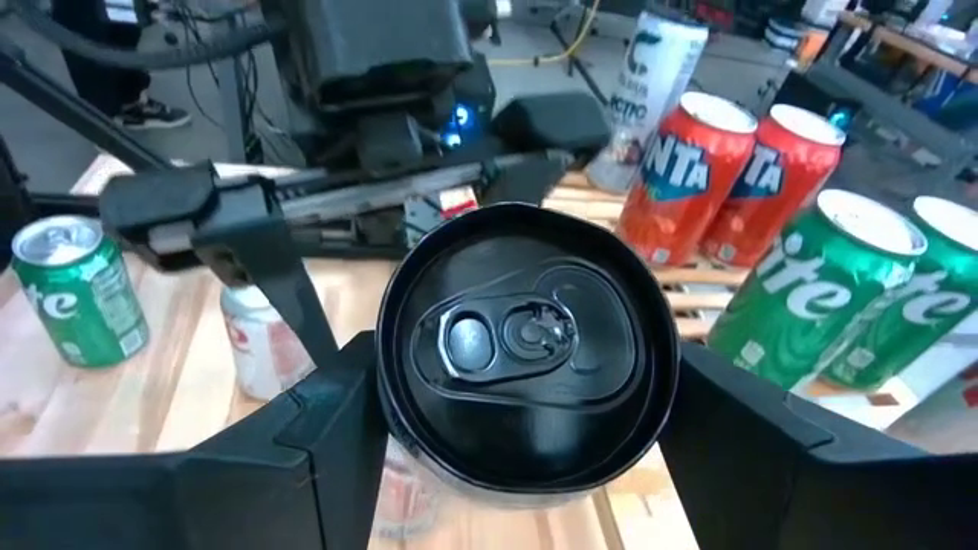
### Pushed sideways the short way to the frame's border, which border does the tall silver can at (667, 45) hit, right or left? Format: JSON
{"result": "right"}

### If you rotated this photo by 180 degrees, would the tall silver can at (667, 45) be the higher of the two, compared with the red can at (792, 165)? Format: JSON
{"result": "no"}

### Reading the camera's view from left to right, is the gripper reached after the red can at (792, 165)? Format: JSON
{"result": "no"}

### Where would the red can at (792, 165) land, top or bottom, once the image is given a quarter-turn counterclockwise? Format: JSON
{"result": "top"}

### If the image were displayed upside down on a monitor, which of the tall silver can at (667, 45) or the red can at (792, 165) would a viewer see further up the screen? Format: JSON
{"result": "the red can"}

